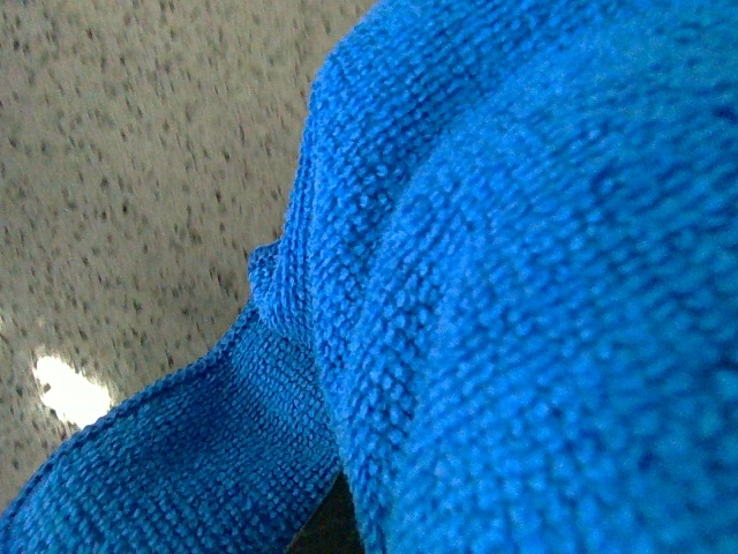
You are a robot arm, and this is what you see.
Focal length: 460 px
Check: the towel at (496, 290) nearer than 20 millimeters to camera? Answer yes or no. no
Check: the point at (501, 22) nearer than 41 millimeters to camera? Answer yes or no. no
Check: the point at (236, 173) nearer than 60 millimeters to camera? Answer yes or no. no
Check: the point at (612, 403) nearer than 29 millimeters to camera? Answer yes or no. no
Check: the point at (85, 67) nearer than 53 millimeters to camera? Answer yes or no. no
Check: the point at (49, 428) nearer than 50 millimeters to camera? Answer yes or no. no
